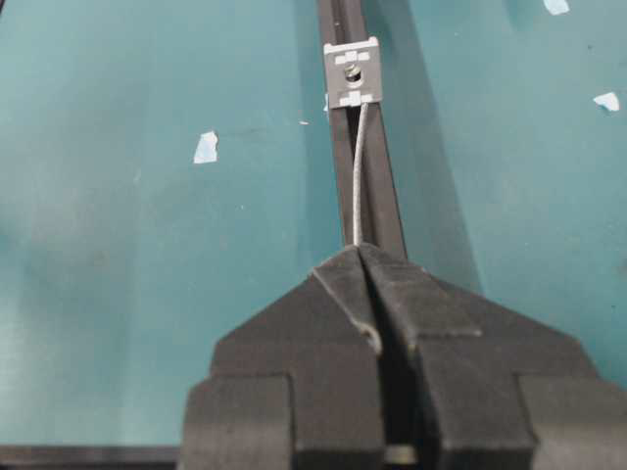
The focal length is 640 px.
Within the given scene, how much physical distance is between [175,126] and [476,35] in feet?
0.501

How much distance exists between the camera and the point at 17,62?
34.8 cm

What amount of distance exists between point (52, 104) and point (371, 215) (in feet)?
0.646

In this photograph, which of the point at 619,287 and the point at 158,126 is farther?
the point at 158,126

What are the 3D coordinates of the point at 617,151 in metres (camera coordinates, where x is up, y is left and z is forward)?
(0.038, -0.126, 0.260)

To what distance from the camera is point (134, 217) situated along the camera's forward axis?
0.273m

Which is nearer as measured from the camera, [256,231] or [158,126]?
[256,231]

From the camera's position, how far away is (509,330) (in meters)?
0.092

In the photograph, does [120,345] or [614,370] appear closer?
[614,370]

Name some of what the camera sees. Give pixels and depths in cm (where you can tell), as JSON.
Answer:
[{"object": "dark rail", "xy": [377, 187], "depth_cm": 21.8}, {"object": "metal fitting", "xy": [353, 73], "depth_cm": 22.8}, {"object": "wire", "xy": [358, 171]}]

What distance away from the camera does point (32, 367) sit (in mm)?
238

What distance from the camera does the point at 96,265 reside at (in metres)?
0.261

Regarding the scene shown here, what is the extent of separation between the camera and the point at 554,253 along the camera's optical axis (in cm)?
23.7

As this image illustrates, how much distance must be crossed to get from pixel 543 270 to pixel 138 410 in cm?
15.4

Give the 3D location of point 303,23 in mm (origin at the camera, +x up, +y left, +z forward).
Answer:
(116, 4, 334)

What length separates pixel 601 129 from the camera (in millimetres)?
267

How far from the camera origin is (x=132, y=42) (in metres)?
0.344

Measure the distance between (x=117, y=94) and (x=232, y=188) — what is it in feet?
0.309
